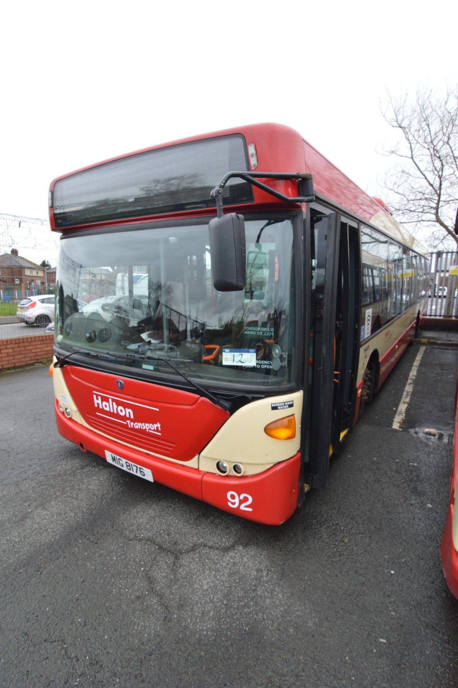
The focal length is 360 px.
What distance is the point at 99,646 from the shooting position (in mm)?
1990

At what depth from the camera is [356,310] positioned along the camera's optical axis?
377 cm

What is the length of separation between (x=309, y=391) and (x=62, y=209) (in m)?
2.79

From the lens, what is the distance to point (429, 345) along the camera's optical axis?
1118 centimetres

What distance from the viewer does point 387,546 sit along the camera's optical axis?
2.74 meters

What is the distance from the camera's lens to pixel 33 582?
7.88ft

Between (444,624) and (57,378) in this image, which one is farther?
(57,378)

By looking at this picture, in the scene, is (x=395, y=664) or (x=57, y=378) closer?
(x=395, y=664)

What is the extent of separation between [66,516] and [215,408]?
5.68 feet

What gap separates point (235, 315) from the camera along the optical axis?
250cm

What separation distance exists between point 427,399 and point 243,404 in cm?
507

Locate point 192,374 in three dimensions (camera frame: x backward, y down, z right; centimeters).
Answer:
(-260, 22, -26)

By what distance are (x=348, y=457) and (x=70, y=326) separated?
3.32 meters

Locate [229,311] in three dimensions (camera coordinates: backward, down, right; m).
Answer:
(-2.52, -0.23, 0.00)

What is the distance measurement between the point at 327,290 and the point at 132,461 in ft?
6.80

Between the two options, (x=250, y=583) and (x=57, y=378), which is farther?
(x=57, y=378)

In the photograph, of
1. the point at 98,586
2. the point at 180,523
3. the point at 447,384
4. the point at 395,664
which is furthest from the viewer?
the point at 447,384

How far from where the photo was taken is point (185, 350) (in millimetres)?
2670

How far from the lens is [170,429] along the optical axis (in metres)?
2.73

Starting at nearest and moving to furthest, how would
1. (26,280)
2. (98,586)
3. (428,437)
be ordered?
(98,586) → (428,437) → (26,280)

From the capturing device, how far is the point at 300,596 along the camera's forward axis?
230 cm

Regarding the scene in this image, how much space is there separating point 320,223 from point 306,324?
890 mm

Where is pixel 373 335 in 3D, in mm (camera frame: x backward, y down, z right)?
(-4820, -112, 1928)
